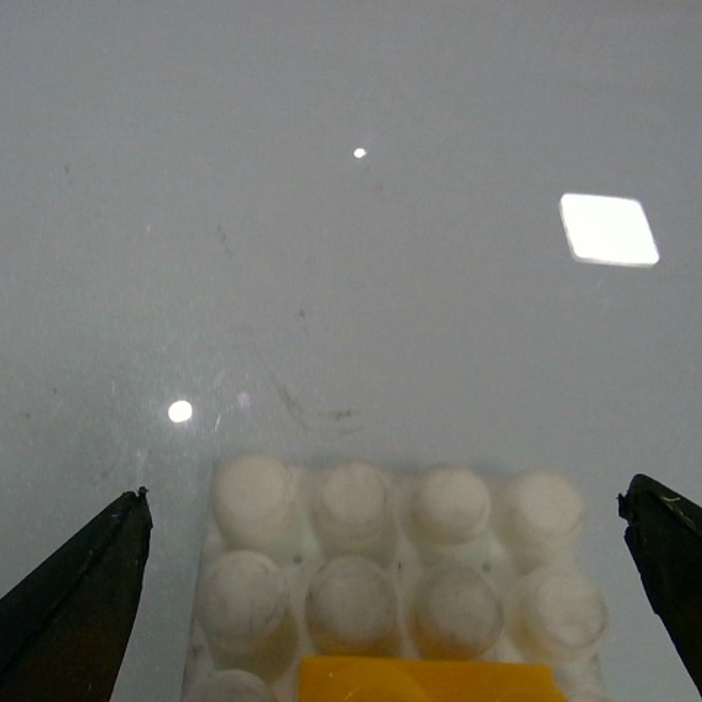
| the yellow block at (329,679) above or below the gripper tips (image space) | below |
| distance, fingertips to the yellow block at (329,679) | 52 millimetres |
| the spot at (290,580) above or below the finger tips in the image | below |
